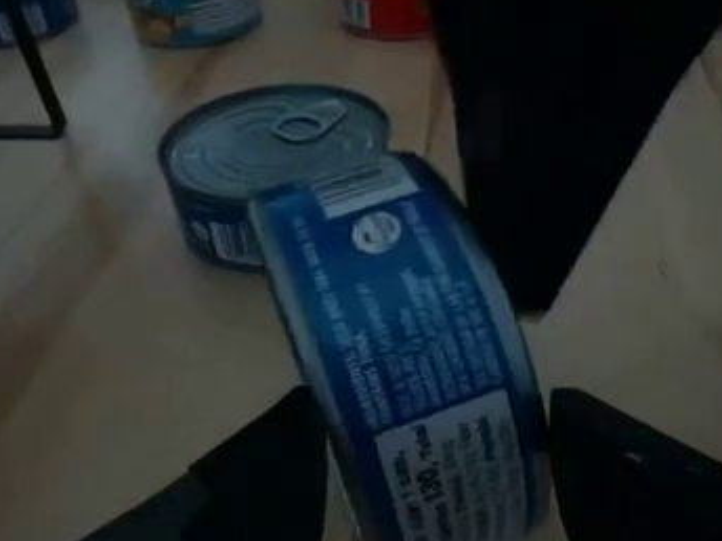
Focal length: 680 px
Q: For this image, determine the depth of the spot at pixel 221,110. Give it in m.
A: Its depth is about 0.27 metres.
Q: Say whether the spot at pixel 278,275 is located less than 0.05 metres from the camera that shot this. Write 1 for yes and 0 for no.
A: 0
